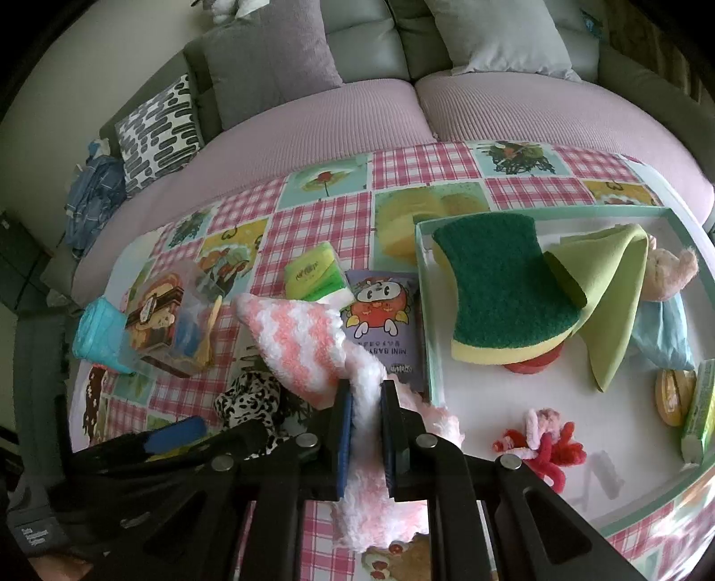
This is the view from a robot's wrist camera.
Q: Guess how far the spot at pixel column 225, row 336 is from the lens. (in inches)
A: 9.3 in, roughly.
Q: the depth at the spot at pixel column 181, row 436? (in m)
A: 0.158 m from the camera.
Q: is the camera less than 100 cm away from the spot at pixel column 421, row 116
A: yes
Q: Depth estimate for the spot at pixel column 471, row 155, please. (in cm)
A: I'd estimate 26.3 cm.
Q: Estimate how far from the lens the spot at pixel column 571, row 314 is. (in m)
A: 0.112 m.
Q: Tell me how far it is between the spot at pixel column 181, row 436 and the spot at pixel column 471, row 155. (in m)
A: Roughly 0.396 m.
